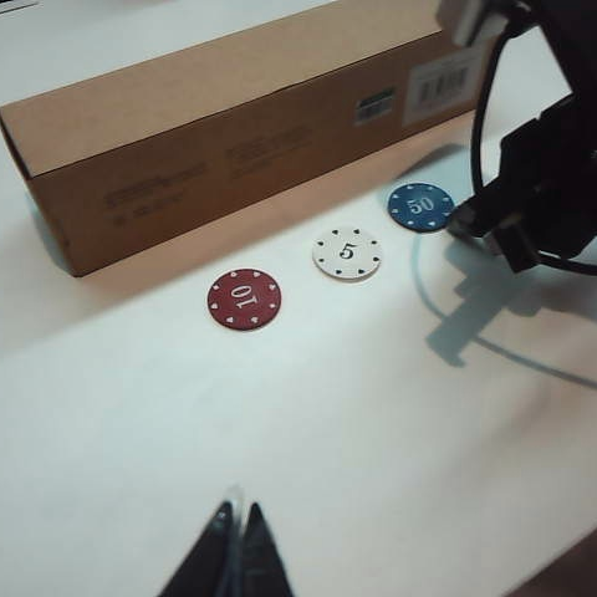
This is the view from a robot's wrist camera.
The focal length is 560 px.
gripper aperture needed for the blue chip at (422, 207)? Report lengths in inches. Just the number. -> 1.4
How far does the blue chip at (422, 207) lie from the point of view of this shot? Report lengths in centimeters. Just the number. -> 33.0
